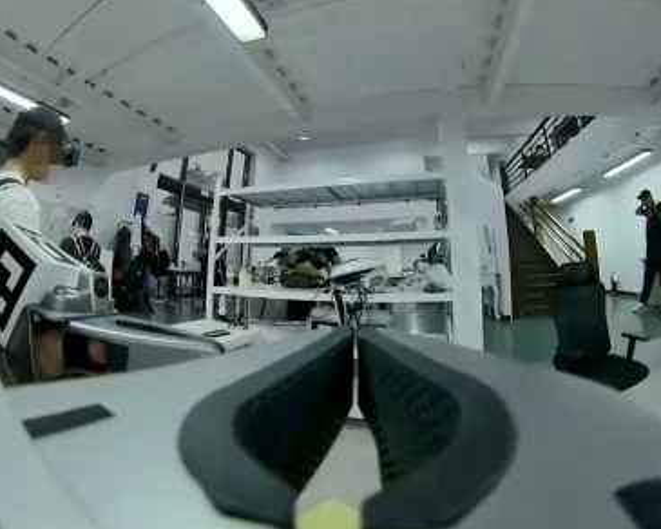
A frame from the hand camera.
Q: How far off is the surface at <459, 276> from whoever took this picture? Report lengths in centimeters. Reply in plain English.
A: The distance from the camera to the surface at <459, 276> is 208.0 cm.
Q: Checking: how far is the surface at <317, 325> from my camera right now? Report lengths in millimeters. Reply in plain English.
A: The camera sees the surface at <317, 325> at a depth of 2162 mm.
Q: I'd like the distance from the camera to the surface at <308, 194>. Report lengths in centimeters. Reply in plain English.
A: The camera is separated from the surface at <308, 194> by 226.6 cm.
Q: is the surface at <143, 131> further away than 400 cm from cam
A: no
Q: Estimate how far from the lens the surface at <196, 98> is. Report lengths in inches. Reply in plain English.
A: The distance between the lens and the surface at <196, 98> is 89.9 in.
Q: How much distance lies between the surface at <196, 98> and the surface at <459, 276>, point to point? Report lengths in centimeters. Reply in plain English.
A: The straight-line distance between the surface at <196, 98> and the surface at <459, 276> is 297.3 cm.
